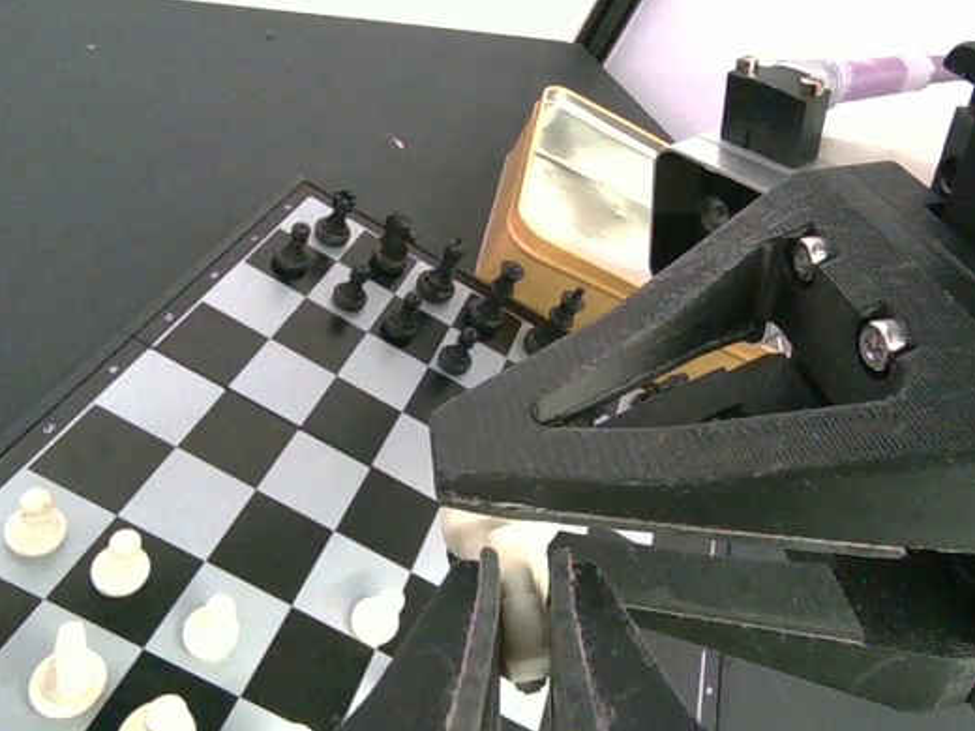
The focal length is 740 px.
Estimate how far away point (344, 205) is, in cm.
34.4
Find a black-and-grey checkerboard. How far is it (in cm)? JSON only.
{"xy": [252, 432], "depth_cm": 27.5}
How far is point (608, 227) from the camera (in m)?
0.52
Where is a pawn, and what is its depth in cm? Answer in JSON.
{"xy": [36, 529], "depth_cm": 21.6}
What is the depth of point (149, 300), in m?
0.31
